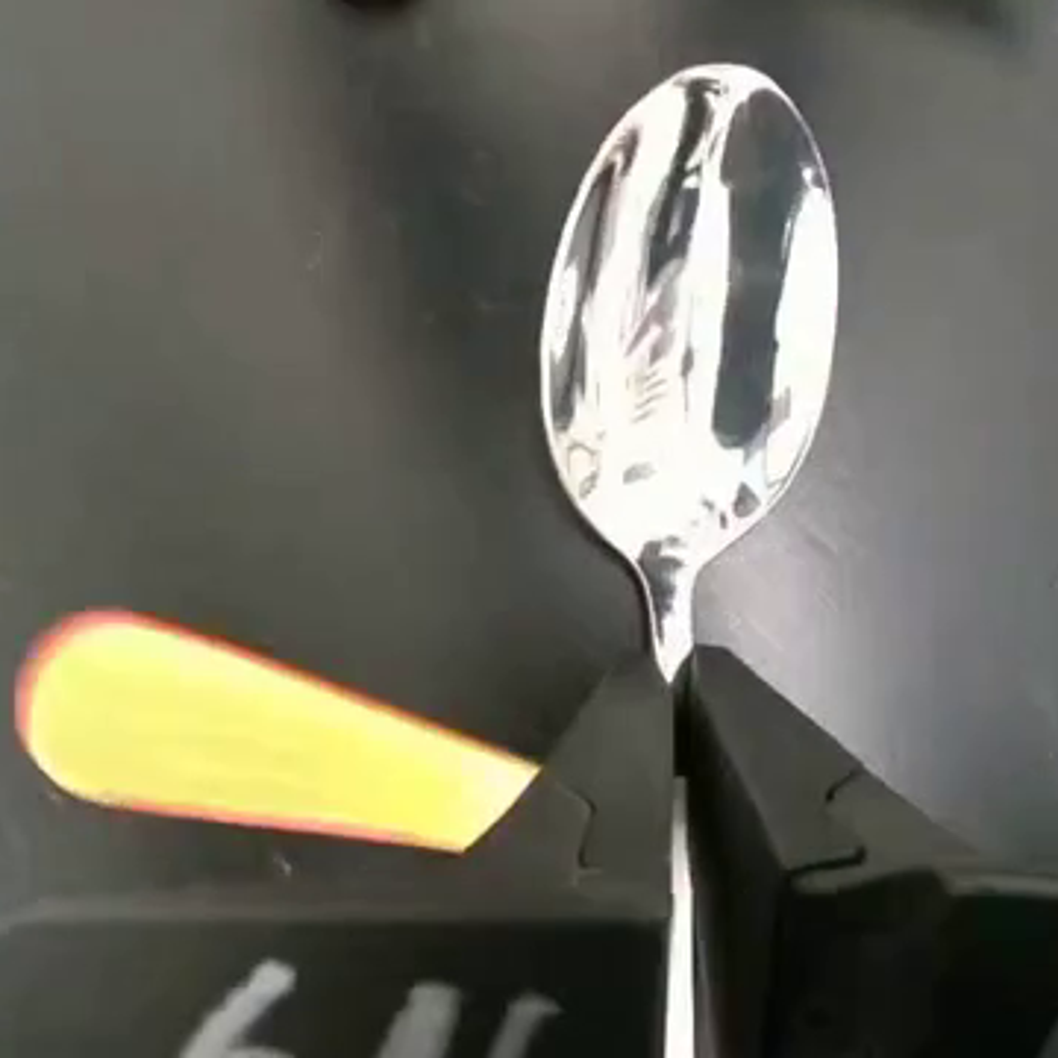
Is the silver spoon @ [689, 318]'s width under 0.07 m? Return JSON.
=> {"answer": true}
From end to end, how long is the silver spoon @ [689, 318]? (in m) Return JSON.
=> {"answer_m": 0.065}
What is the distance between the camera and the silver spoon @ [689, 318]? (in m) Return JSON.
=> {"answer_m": 0.107}
